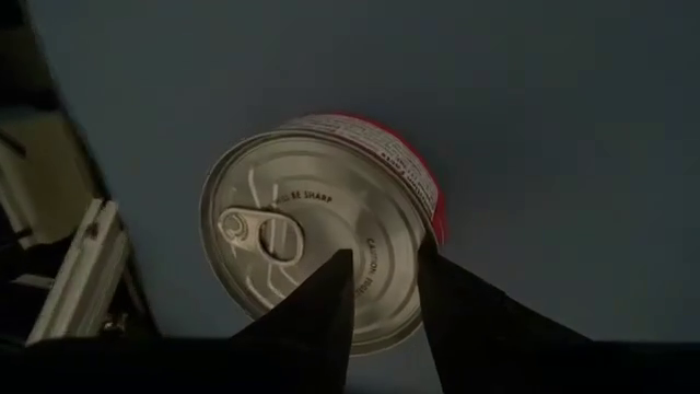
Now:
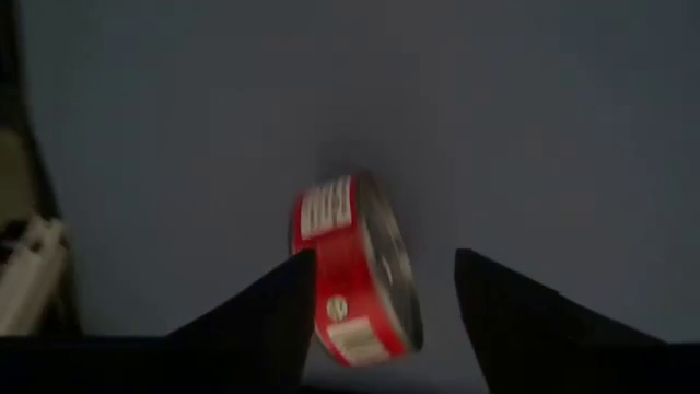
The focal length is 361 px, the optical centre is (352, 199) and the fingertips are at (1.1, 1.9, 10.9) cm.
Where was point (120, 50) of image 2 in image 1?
out of view
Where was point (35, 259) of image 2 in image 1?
[94, 246]
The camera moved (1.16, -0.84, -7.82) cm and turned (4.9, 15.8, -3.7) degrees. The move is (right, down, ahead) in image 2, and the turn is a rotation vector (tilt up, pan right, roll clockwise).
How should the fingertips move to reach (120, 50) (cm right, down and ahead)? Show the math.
Same point in image 1: out of view, so can't triangulate
Depth by eye ~ 18.6 cm
Right of the camera ~ -12.1 cm
Down from the camera ~ -7.8 cm
From the fingertips = (right, down, depth) - fingertips = (-12.1, -7.8, 18.6) - (1.1, 1.9, 10.9) = (-13.2, -9.7, 7.7) cm
Would closing now pinch that exact spot? no
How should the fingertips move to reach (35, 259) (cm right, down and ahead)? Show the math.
Same point in image 1: (94, 246)
Lens distortion: small
Without the rotation = (94, 246) rotated by (-4.9, -15.8, 3.7) degrees = (-111, 271)
Parallax in x = -111 - 35 = -146 px
Pixels from centre = -111 - 352 = -463 px
Depth = (focal length * move right - pixels from centre * move ahead) / parallax = (361 * 1.16 - (-463) * (-7.82)) / (-146) = (418.76 - 3620.66) / (-146) = -3201.9 / (-146) = 21.9 cm
Right of the camera ~ -19.5 cm
Down from the camera ~ 3.7 cm
From the fingertips = (right, down, depth) - fingertips = (-19.5, 3.7, 21.9) - (1.1, 1.9, 10.9) = (-20.6, 1.8, 11.0) cm
Would closing now pinch that exact spot? no
